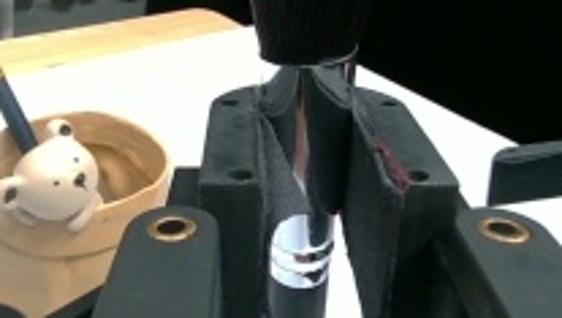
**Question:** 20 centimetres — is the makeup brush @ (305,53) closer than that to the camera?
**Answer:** yes

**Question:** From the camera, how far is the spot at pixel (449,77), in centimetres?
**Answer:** about 113.7 centimetres

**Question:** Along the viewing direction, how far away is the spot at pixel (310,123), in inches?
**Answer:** about 3.6 inches

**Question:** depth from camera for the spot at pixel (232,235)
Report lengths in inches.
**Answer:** about 3.1 inches

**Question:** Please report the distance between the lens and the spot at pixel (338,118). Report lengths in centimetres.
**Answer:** about 9.3 centimetres

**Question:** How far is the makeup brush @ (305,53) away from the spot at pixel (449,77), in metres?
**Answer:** about 1.104 metres

